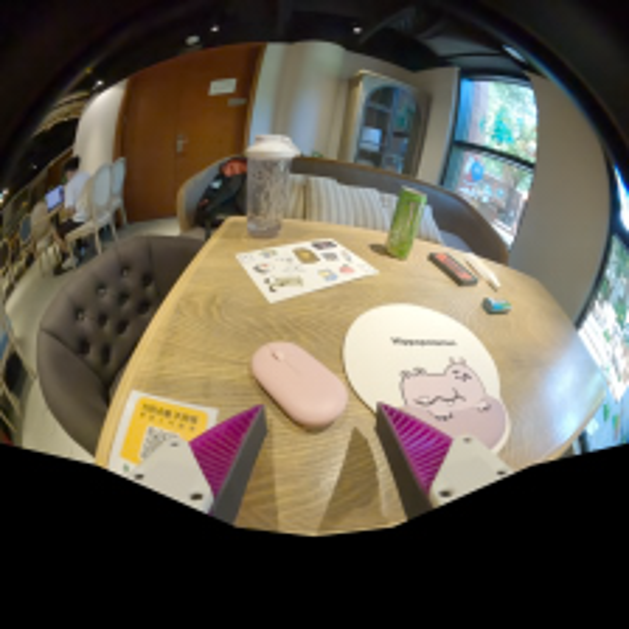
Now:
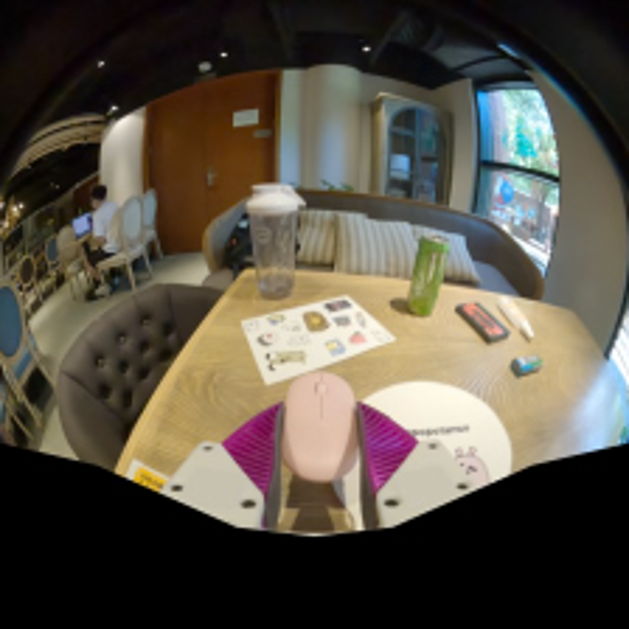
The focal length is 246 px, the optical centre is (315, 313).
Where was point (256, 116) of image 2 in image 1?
[234, 85]
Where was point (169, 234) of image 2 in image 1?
[135, 202]
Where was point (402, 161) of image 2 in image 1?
[374, 134]
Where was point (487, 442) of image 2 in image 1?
[473, 357]
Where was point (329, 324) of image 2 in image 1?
[319, 258]
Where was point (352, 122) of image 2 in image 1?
[327, 95]
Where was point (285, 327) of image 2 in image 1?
[278, 259]
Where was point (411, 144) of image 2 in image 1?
[384, 119]
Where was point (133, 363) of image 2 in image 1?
[112, 316]
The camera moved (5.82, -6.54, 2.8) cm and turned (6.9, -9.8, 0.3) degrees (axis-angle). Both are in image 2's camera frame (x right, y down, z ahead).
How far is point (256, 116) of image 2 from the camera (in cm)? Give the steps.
Match in image 1: (234, 85)
Lens distortion: too large to triangulate
Estimated depth ≈ 221.6 cm
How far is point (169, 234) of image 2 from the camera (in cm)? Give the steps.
Match in image 1: (135, 202)
Lens distortion: too large to triangulate
Estimated depth ≈ 293.9 cm
